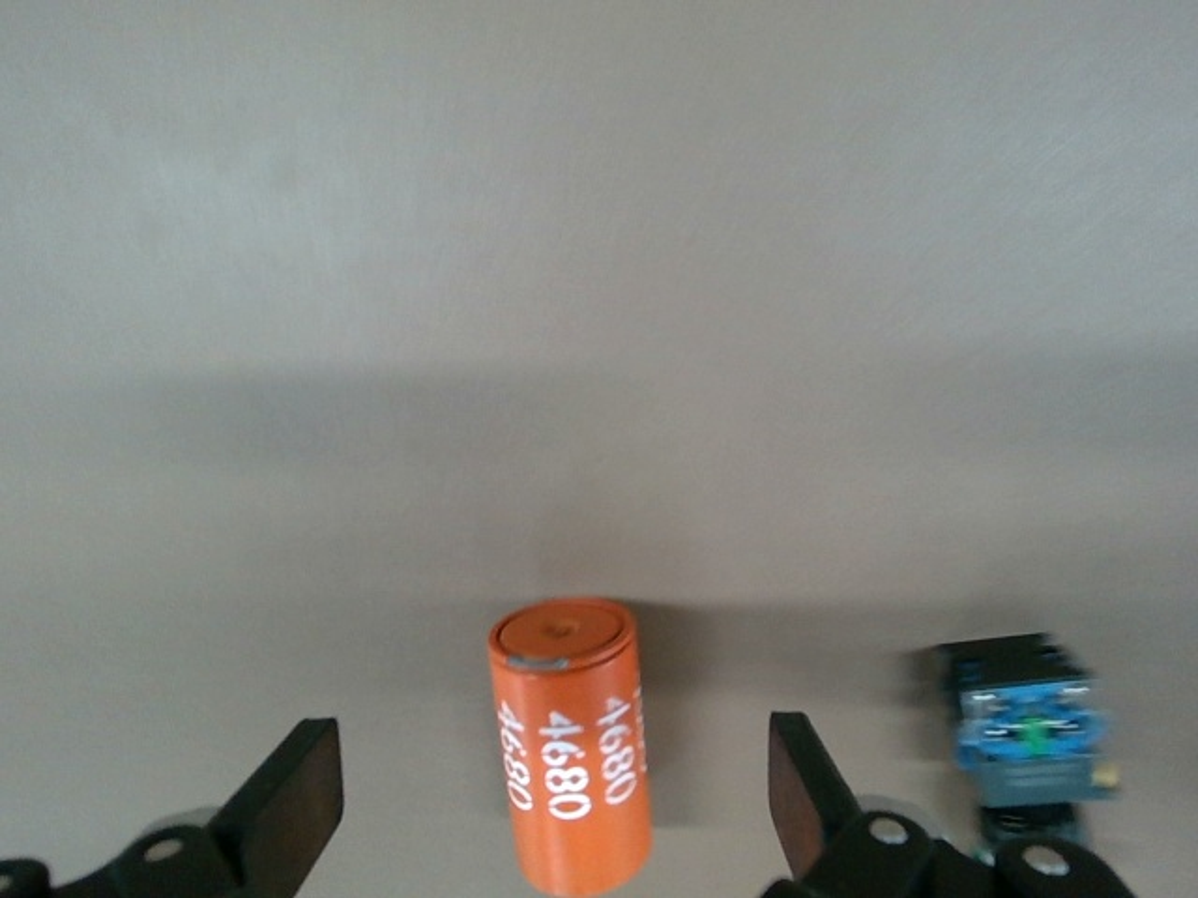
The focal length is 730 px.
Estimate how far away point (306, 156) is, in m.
0.220
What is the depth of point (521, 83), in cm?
20.7
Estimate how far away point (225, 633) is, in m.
0.263
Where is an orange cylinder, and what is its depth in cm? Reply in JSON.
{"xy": [573, 766], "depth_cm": 21.1}
